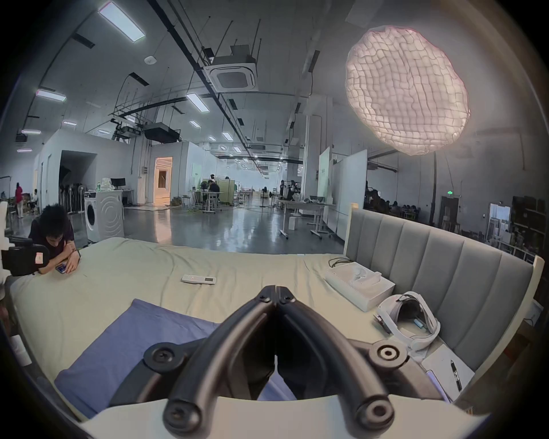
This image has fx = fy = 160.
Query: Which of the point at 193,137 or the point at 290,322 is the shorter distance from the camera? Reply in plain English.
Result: Of the point at 193,137 and the point at 290,322, nearest the camera position is the point at 290,322.
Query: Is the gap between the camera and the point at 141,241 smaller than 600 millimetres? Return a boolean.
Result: False
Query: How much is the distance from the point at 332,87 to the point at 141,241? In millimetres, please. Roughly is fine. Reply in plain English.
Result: The point at 332,87 and the point at 141,241 sit about 6615 millimetres from each other.
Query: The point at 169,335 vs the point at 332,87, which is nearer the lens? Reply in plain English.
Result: Between the point at 169,335 and the point at 332,87, the lens is nearest to the point at 169,335.
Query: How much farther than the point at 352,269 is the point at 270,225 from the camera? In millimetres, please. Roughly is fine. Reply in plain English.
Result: The depth gap between the point at 352,269 and the farther point at 270,225 is 3535 millimetres.
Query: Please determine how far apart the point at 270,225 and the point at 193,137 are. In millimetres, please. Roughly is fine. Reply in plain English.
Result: Going straight from the point at 270,225 to the point at 193,137 covers 6171 millimetres.
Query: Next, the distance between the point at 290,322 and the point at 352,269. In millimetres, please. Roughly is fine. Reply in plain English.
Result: The real-world distance between the point at 290,322 and the point at 352,269 is approximately 809 millimetres.
